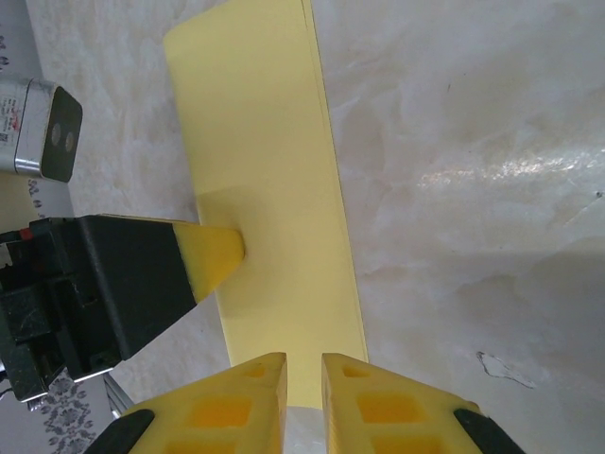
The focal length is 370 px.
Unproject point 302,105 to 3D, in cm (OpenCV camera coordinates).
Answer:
(0.0, -5.3, 15.8)

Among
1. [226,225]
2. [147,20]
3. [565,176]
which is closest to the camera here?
[565,176]

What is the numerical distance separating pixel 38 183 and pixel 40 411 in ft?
1.29

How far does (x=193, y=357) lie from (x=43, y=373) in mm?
185

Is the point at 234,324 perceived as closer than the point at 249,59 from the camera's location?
No

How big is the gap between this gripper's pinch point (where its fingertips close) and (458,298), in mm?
59

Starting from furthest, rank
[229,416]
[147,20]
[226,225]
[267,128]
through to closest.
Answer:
1. [147,20]
2. [226,225]
3. [267,128]
4. [229,416]

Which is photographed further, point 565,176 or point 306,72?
point 306,72

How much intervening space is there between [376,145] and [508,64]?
4.8cm

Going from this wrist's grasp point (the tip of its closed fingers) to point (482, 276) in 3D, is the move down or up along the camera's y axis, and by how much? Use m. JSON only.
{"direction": "up", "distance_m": 0.021}

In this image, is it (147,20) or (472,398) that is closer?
(472,398)

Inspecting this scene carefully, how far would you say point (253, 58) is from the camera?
177 mm

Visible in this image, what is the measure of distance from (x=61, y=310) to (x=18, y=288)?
0.02 meters

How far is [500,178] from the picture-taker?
0.342ft

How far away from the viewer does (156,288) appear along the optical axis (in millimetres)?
150

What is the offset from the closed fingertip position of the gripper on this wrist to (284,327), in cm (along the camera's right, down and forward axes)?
(-1.1, 1.7, 10.8)

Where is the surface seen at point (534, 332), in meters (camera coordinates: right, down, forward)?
(0.066, 0.029, 0.105)

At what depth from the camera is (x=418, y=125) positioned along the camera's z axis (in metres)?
0.12

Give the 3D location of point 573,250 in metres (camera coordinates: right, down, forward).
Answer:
(0.069, 0.005, 0.094)

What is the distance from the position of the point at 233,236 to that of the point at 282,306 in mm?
45

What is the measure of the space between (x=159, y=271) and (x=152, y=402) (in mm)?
90

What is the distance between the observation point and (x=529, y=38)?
0.303 ft

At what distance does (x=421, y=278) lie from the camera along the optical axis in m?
0.13

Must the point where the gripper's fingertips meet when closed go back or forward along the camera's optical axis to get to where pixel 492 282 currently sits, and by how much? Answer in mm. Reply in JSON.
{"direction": "forward", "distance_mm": 18}

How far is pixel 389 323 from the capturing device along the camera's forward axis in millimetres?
145

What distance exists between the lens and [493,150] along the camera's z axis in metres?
0.10

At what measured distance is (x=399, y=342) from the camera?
14.3 cm
